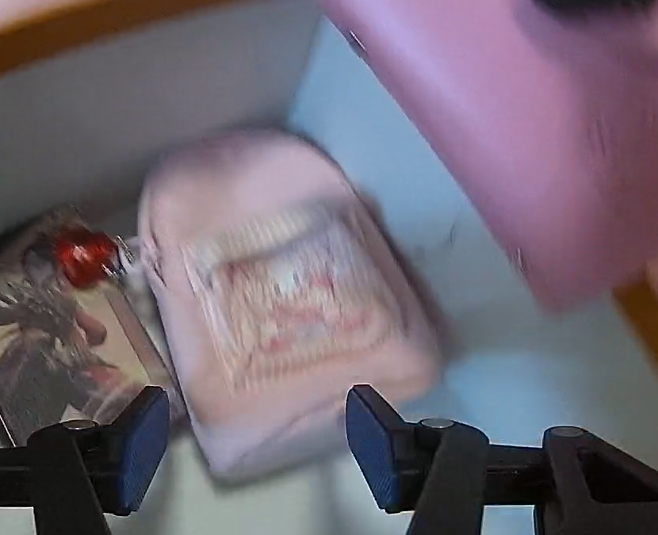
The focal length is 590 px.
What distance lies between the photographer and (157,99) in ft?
0.538

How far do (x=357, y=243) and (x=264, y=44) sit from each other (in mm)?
72

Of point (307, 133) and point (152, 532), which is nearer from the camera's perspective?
point (152, 532)

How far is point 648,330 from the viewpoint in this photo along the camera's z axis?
136 millimetres

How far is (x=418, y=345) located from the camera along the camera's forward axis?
19.3 centimetres

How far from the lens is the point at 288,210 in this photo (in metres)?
0.196

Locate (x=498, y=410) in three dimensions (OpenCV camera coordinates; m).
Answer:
(0.058, 0.048, 0.190)

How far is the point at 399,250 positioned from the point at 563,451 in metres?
0.119

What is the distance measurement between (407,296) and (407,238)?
0.76 inches

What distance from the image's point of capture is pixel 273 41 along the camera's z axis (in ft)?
0.568

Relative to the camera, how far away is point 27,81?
125mm

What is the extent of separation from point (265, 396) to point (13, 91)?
112mm

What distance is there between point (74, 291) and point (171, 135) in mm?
59

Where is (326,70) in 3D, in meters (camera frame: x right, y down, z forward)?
(0.000, -0.066, 0.190)

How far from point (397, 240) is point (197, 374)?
3.17 inches

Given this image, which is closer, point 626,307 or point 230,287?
point 626,307

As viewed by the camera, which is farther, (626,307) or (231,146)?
(231,146)

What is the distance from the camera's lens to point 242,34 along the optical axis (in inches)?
6.37

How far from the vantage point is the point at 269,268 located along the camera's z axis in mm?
188

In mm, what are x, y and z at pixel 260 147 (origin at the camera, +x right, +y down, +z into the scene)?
(-24, -43, 206)

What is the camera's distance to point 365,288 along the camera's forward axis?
19.4cm
